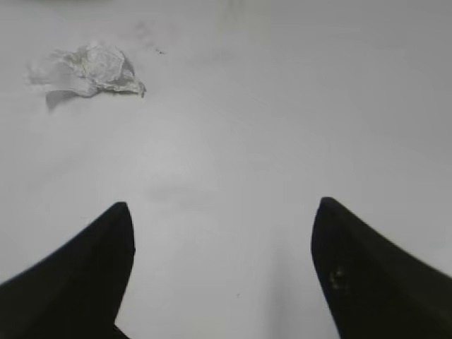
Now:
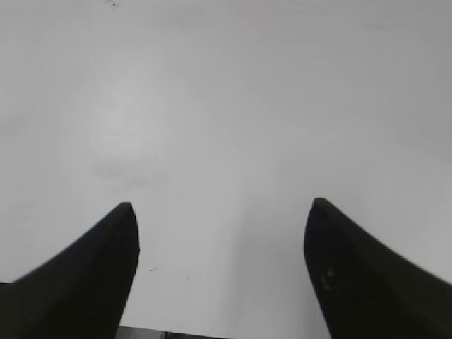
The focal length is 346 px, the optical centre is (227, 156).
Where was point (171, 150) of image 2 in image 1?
[218, 169]
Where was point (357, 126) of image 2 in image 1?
[401, 130]
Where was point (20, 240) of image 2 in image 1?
hidden
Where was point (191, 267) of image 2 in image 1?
[246, 284]
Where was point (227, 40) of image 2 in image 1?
[262, 66]
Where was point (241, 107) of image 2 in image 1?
[282, 123]
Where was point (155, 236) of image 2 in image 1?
[207, 254]
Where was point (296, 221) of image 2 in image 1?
hidden
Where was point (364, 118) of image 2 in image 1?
[407, 121]
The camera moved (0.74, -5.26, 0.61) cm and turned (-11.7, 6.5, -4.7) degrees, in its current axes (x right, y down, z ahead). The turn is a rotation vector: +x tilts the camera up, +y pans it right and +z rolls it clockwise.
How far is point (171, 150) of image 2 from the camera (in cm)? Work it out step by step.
Same point in image 1: (218, 169)
Lens distortion: small
With the camera's turn undone = (218, 169) rotated by (11.7, -6.5, 4.7) degrees = (180, 95)
Parallax in y = 95 - 150 = -55 px
Pixels from centre = 95 - 156 = -61 px
Depth = (focal length · move down - pixels from centre · move ahead) / parallax = (346 · (-5.26) - (-61) · 0.61) / (-55) = (-1819.96 - (-37.21)) / (-55) = -1782.75 / (-55) = 32.4 cm
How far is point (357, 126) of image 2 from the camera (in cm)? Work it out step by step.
Same point in image 1: (401, 130)
Lens distortion: small
With the camera's turn undone = (401, 130) rotated by (11.7, -6.5, 4.7) degrees = (363, 73)
Parallax in y = 73 - 126 = -53 px
Pixels from centre = 73 - 156 = -83 px
Depth = (focal length · move down - pixels from centre · move ahead) / parallax = (346 · (-5.26) - (-83) · 0.61) / (-53) = (-1819.96 - (-50.63)) / (-53) = -1769.33 / (-53) = 33.4 cm
